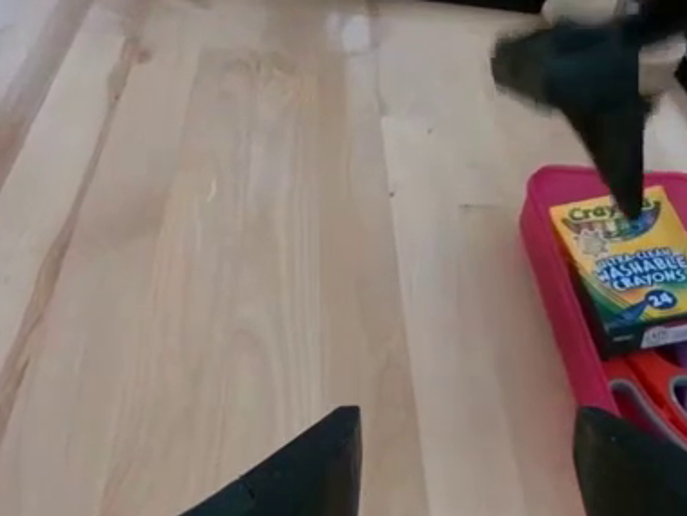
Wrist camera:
[request] Was the camera aimed too far right to have the crayon box near [653, 291] centred? Answer in JSON.
[reply] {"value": "no"}
[request] Suppose the crayon box near [653, 291] gets flicked horizontally so it crosses the whole picture before leaving. Does it go right or left? Answer in JSON.
[reply] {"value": "left"}
[request] Assuming x increases rightward, does the red-handled scissors have a smaller x-coordinate than the image's centre pixel? Answer in JSON.
[reply] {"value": "no"}
[request] If the image were mistakenly rotated a full 360 degrees, which side of centre would the red-handled scissors land on, left or right? Answer in JSON.
[reply] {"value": "right"}
